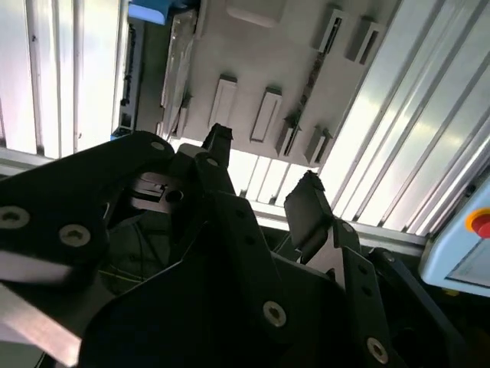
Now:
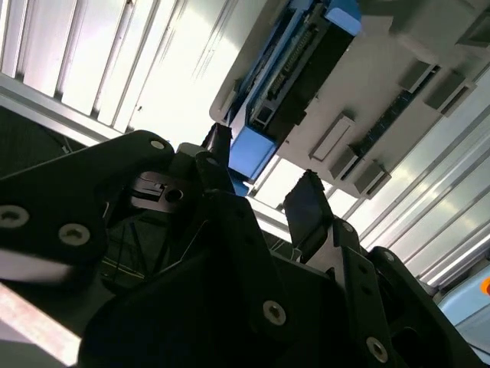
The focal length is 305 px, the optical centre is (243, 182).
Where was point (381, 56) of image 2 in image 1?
[285, 23]
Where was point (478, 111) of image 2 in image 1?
[405, 51]
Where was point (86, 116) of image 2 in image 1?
[34, 155]
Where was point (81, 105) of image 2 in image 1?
[25, 146]
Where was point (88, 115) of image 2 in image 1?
[35, 154]
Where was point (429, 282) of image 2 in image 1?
[417, 232]
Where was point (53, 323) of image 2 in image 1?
on the gripper
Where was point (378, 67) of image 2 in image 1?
[286, 35]
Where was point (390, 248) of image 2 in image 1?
[365, 208]
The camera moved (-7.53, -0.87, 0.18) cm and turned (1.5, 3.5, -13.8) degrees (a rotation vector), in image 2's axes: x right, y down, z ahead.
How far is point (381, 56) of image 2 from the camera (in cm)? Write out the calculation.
Same point in image 1: (285, 23)
Lens distortion: small
Corrected for the turn = (285, 23) rotated by (-1.5, -3.5, 13.8) degrees = (301, 46)
Disparity in x = 301 - 381 = -80 px
Pixels from centre = 301 - 243 = 58 px
Depth = (focal length × move right - pixels from centre × move ahead) / disparity = (305 × (-7.53) - 58 × 0.18) / (-80) = (-2296.65 - 10.44) / (-80) = -2307.09 / (-80) = 28.8 cm
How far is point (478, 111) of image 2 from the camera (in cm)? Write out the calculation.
Same point in image 1: (405, 51)
Lens distortion: small
Corrected for the turn = (405, 51) rotated by (-1.5, -3.5, 13.8) degrees = (405, 103)
Disparity in x = 405 - 478 = -73 px
Pixels from centre = 405 - 243 = 162 px
Depth = (focal length × move right - pixels from centre × move ahead) / disparity = (305 × (-7.53) - 162 × 0.18) / (-73) = (-2296.65 - 29.16) / (-73) = -2325.81 / (-73) = 31.9 cm
